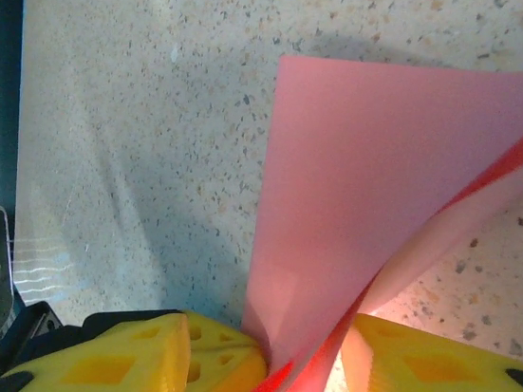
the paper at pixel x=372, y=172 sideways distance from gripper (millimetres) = right: 32
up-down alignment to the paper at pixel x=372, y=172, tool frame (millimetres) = up: 29
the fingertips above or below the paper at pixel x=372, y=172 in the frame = below
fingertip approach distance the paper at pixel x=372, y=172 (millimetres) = 35
